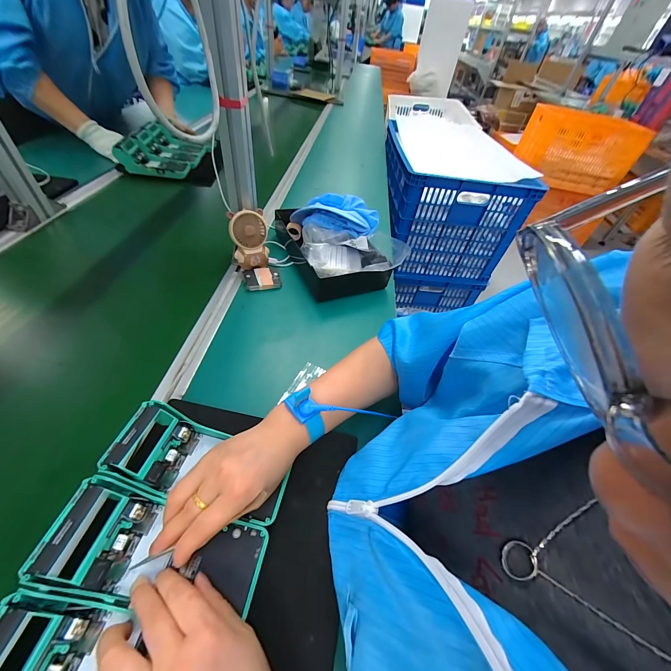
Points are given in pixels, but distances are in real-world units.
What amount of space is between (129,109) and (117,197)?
484 mm

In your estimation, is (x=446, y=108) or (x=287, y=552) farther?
(x=446, y=108)

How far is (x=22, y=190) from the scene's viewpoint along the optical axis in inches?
22.85

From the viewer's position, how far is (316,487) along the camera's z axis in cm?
33.4

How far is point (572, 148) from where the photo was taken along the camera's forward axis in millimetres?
1890

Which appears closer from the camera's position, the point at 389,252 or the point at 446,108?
the point at 389,252

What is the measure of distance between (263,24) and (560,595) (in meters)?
2.319

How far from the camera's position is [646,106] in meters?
1.780

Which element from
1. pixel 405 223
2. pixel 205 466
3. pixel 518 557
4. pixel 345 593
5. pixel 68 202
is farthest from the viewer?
pixel 405 223

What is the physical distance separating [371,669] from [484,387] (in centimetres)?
19.6

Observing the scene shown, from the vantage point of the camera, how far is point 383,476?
0.784ft

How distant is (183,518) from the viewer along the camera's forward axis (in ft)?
0.843

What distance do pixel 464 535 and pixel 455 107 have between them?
2281 millimetres

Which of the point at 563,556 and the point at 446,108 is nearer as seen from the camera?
the point at 563,556

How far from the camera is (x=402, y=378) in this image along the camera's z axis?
1.157 feet

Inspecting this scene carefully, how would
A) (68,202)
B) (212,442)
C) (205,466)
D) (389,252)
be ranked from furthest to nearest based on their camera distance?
(68,202) > (389,252) > (212,442) > (205,466)

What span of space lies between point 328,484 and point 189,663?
0.176m

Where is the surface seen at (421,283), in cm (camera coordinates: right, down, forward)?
(35.7, -21.7, 123.8)

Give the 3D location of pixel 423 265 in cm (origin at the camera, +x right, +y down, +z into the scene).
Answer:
(34.9, -27.7, 118.1)

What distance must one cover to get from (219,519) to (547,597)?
224 mm

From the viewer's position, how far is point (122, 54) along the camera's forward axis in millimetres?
876

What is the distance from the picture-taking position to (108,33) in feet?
2.720

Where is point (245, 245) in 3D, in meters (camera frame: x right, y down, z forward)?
(-0.165, -0.166, 0.547)
